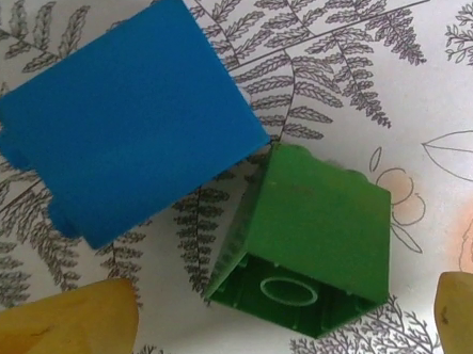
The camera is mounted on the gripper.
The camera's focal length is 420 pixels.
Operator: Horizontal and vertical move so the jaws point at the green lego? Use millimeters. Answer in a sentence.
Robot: Shift it 3 millimeters right and 16 millimeters up.
